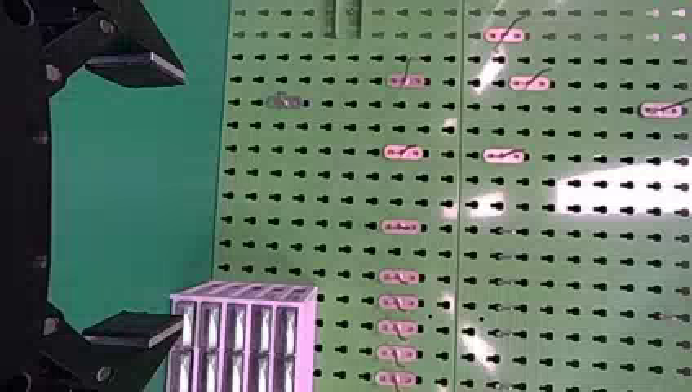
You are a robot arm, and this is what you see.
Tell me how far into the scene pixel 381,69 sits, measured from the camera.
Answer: around 73 cm
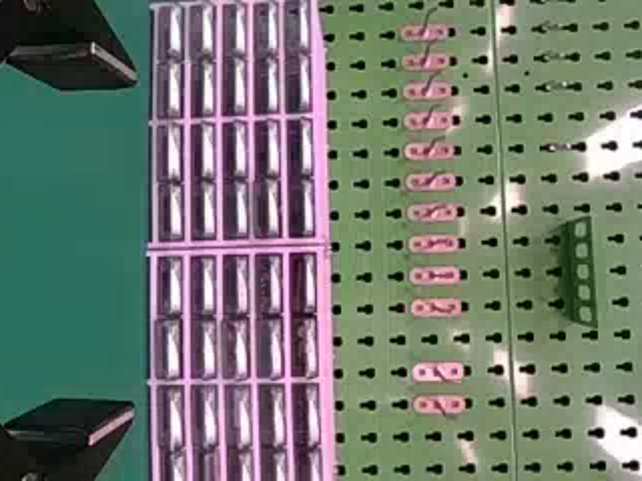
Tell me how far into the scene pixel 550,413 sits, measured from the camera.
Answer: around 64 cm
